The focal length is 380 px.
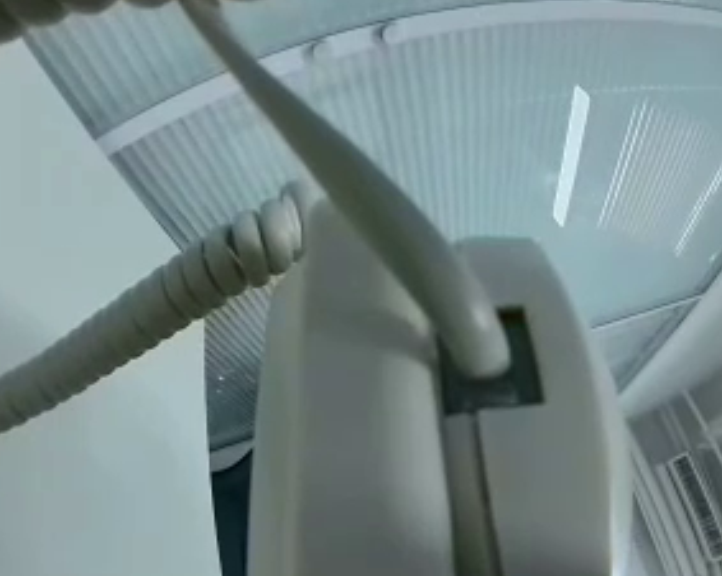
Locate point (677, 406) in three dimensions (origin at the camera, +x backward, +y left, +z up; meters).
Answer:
(-2.034, -2.161, -0.683)

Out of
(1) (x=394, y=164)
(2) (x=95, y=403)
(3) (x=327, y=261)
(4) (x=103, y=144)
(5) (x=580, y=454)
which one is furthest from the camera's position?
(1) (x=394, y=164)

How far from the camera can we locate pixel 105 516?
0.897 ft

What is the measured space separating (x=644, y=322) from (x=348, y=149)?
153.9 centimetres

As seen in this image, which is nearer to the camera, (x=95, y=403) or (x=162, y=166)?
(x=95, y=403)

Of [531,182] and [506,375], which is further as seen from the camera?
[531,182]

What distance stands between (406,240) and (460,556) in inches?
1.97

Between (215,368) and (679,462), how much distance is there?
115.34 inches

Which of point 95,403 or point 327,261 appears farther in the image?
point 95,403

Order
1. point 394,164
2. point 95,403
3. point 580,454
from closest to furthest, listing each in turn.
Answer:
point 580,454, point 95,403, point 394,164

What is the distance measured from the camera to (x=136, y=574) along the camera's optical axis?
26.3 cm

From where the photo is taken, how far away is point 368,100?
0.607 m

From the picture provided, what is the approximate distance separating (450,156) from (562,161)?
234 millimetres

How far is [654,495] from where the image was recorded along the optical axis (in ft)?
6.492

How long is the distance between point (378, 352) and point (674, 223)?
1.165 metres

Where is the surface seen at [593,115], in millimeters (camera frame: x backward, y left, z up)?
(-653, -411, 344)

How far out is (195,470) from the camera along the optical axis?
41.5 centimetres

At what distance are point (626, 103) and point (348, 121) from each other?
507mm

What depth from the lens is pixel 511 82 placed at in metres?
0.607

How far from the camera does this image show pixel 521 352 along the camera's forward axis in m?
0.059

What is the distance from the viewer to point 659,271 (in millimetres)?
1019

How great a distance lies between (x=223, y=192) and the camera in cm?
65.8

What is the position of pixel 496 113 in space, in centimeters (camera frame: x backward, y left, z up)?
(-64.5, -21.9, 30.8)
